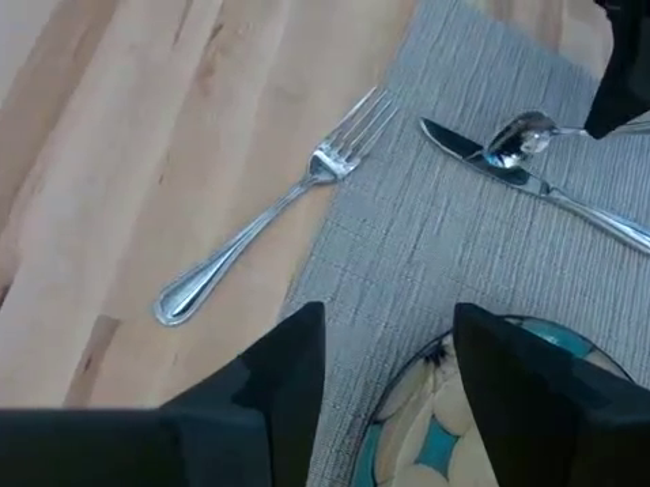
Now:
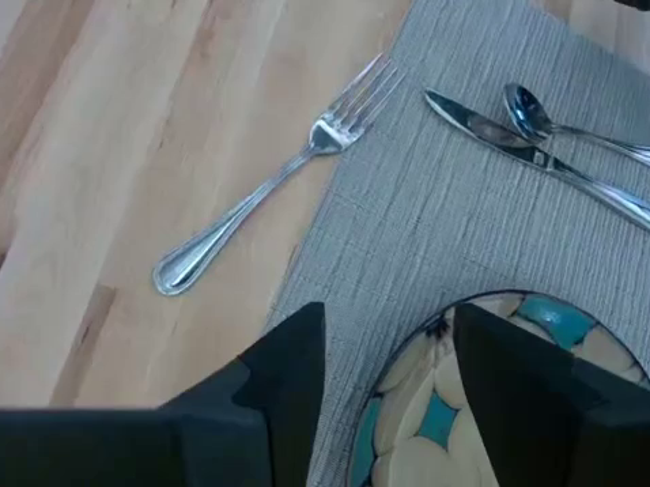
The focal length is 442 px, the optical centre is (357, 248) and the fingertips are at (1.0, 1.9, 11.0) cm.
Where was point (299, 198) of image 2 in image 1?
[298, 227]
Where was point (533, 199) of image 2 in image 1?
[528, 224]
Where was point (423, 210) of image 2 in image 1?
[420, 236]
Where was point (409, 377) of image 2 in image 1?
[408, 404]
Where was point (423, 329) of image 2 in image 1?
[421, 356]
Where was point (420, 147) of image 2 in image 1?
[416, 175]
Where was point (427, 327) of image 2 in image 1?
[425, 353]
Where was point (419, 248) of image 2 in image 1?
[416, 274]
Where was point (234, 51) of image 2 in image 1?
[234, 85]
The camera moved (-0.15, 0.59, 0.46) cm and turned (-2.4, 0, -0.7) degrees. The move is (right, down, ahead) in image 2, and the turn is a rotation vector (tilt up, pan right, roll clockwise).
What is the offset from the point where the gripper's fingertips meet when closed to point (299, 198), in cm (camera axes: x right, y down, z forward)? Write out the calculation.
Same point in image 1: (298, 227)
Lens distortion: small
Without the rotation = (298, 227) rotated by (2.4, 0, 0.7) degrees = (298, 208)
Parallax in y = 208 − 198 = 10 px
Pixels from centre = 208 − 248 = -40 px
Depth = (focal length × move down − pixels from centre × move ahead) ÷ parallax = (442 × 0.59 − (-40) × 0.46) ÷ 10 = (260.78 − (-18.4)) ÷ 10 = 279.18 ÷ 10 = 27.9 cm
Right of the camera = (x − centre x) × depth ÷ focal length = (299 − 357) × 27.9 ÷ 442 = -3.7 cm
Down from the camera = (y − centre y) × depth ÷ focal length = (198 − 248) × 27.9 ÷ 442 = -3.2 cm
Offset = (right, down, depth) − fingertips = (-3.7, -3.2, 27.9) − (1.0, 1.9, 11.0) = (-4.7, -5.1, 16.9) cm
Between the fingers? no
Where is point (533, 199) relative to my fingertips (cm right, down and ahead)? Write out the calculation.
Same point in image 1: (528, 224)
Lens distortion: small
Without the rotation = (528, 224) rotated by (2.4, 0, 0.7) degrees = (529, 207)
Parallax in y = 207 − 199 = 8 px, too small to triangulate
Depth by eye ≈ 31.9 cm
Right of the camera = (x − centre x) × depth ÷ focal length = (533 − 357) × 31.9 ÷ 442 = 12.7 cm
Down from the camera = (y − centre y) × depth ÷ focal length = (199 − 248) × 31.9 ÷ 442 = -3.5 cm
Offset = (right, down, depth) − fingertips = (12.7, -3.5, 31.9) − (1.0, 1.9, 11.0) = (11.7, -5.4, 20.9) cm
Between the fingers? no
